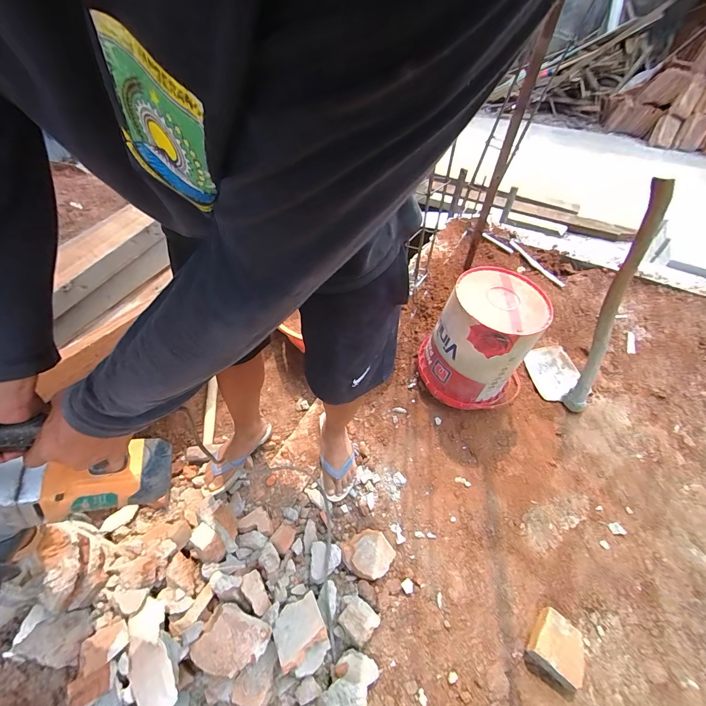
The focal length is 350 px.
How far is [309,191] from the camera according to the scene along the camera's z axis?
0.166m

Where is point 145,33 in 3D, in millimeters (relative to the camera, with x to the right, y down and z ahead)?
(-78, -121, 130)

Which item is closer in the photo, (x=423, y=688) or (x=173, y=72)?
(x=173, y=72)

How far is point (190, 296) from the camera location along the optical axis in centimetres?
26.0

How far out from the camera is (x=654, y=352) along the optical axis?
54.25 inches

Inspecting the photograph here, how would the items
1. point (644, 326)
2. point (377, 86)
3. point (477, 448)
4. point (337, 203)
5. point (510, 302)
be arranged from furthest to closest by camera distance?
1. point (644, 326)
2. point (477, 448)
3. point (510, 302)
4. point (337, 203)
5. point (377, 86)

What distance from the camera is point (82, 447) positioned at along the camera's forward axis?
0.362 m

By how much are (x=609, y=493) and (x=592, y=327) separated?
2.241ft

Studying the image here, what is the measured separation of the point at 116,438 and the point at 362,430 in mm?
823

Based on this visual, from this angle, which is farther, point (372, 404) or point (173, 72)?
point (372, 404)

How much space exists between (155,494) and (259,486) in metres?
0.558

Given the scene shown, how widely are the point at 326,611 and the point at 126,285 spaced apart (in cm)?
104.8

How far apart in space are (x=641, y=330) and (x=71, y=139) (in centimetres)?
191.0

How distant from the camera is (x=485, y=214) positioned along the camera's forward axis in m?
1.416

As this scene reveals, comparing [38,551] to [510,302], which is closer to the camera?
[38,551]

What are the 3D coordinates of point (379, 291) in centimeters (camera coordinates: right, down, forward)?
(3.9, -8.9, 50.0)

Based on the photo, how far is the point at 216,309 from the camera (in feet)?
0.819

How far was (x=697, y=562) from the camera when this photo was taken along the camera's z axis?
0.936 meters

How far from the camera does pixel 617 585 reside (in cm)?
89.6

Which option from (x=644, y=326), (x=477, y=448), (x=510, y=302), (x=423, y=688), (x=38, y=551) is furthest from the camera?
(x=644, y=326)

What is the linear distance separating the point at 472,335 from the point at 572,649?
74.6cm

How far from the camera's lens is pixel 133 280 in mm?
1056

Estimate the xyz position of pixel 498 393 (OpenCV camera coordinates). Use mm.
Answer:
(495, 139, 1175)
